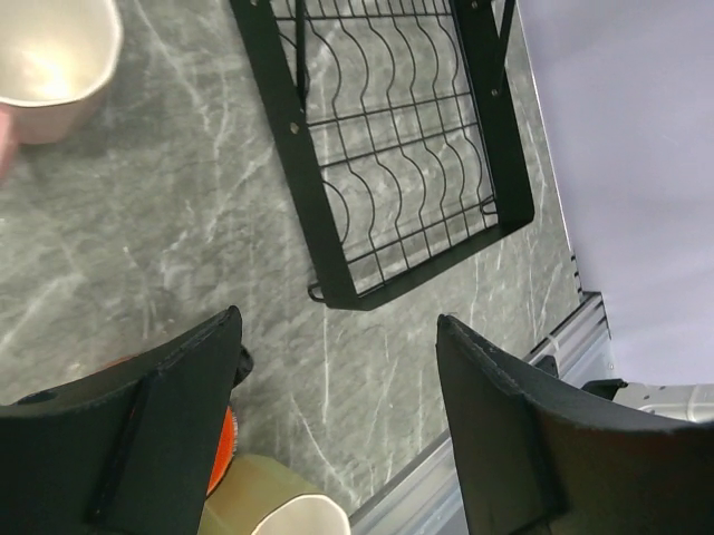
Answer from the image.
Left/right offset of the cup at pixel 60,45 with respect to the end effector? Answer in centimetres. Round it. Approximately 18cm to the left.
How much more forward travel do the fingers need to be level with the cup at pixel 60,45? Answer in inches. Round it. Estimated 8in.
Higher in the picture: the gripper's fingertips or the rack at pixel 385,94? The rack at pixel 385,94 is higher in the picture.
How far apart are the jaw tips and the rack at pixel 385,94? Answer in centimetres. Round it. Close to 38cm.
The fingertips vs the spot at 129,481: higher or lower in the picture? In the picture, the fingertips appear higher than the spot at 129,481.
